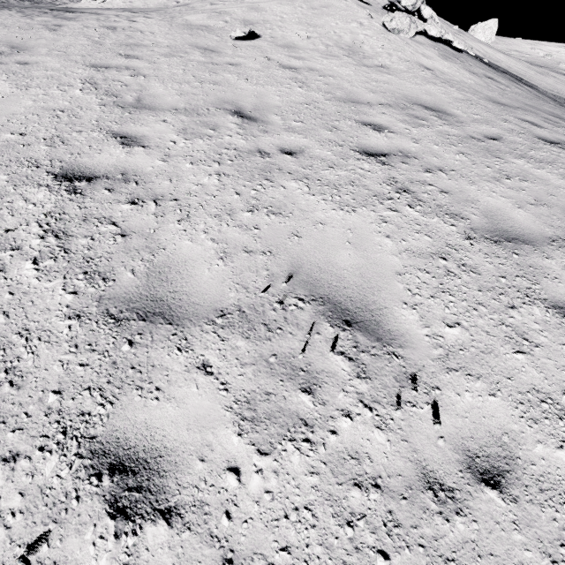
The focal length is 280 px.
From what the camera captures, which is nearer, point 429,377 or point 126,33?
point 429,377

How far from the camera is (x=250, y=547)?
1.56 metres

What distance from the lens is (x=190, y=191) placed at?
340cm

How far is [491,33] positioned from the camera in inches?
1426

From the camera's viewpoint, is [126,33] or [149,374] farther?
[126,33]

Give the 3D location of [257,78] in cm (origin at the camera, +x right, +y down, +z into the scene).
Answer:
(-55, -446, 616)

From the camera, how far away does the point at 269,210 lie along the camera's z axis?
131 inches

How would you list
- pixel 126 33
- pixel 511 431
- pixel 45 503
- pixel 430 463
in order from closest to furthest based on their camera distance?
pixel 45 503, pixel 430 463, pixel 511 431, pixel 126 33

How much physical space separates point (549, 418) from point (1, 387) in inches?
156

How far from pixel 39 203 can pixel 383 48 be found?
978cm

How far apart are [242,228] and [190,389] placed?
1.75 meters

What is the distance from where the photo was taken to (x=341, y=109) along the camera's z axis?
18.1 ft

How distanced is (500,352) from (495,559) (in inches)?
57.4

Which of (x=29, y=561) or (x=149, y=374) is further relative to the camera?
(x=149, y=374)

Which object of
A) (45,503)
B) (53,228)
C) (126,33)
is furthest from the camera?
(126,33)

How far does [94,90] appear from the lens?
497 centimetres

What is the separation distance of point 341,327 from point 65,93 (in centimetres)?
602

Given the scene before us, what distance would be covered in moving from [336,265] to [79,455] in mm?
2481

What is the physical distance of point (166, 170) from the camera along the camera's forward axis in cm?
362

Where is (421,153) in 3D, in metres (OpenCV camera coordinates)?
(2.29, -2.13, 4.66)

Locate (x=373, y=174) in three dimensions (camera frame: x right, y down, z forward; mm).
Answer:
(1319, -1561, 4078)

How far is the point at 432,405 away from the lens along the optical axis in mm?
2133

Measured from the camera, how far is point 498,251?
10.8 ft
